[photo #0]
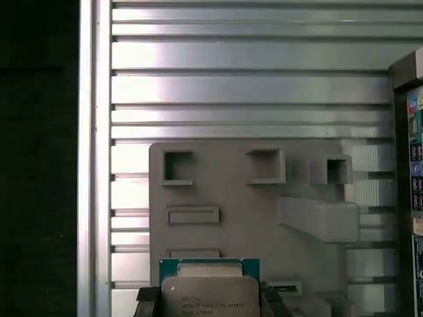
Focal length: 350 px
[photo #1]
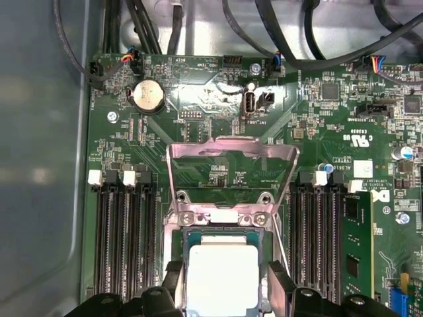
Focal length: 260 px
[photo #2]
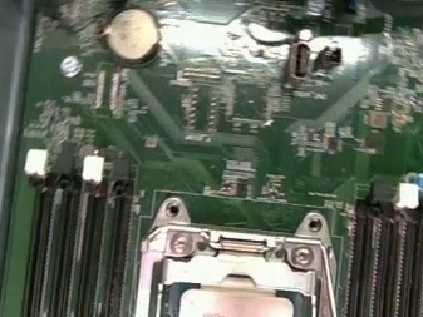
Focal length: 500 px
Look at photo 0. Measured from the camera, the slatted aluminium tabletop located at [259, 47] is 41 centimetres away.
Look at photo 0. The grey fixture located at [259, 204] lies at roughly 39 centimetres from the camera.
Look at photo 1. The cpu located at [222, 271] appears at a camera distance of 16 centimetres.
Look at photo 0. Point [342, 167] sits 37 centimetres from the camera.
